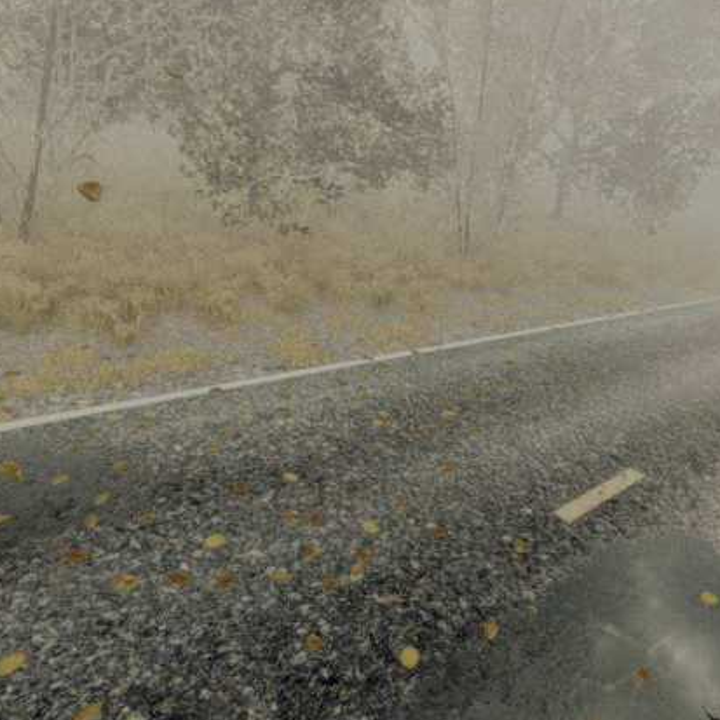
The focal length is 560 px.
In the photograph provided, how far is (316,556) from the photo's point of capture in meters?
3.86

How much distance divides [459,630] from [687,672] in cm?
155

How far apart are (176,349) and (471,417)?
144 inches

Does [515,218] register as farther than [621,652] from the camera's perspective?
Yes

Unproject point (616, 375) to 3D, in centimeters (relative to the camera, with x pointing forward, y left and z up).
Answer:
(828, -395, -26)

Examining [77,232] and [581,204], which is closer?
[77,232]

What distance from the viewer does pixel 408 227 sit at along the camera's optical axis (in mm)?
17473

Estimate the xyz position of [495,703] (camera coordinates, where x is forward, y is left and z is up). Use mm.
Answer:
(2952, -786, -1987)

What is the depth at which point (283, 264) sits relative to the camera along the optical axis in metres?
11.8

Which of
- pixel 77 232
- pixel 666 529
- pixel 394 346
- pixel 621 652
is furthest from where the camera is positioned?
pixel 77 232

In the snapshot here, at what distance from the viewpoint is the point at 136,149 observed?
74.7 ft

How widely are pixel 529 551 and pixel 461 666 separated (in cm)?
133

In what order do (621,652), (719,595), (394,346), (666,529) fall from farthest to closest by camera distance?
1. (394,346)
2. (666,529)
3. (719,595)
4. (621,652)

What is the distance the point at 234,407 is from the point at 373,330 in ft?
12.6

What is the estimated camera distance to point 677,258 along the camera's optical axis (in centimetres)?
1972

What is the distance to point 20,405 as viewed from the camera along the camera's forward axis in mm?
5781

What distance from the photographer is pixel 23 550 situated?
3.70 m

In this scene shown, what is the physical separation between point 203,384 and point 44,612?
3.60 m

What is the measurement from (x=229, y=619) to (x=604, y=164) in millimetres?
21813

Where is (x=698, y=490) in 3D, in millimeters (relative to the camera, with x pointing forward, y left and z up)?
(5425, -3539, -1369)

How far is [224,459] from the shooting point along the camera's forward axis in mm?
4960

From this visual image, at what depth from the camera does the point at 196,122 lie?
42.8ft

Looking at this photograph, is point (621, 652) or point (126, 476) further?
point (126, 476)
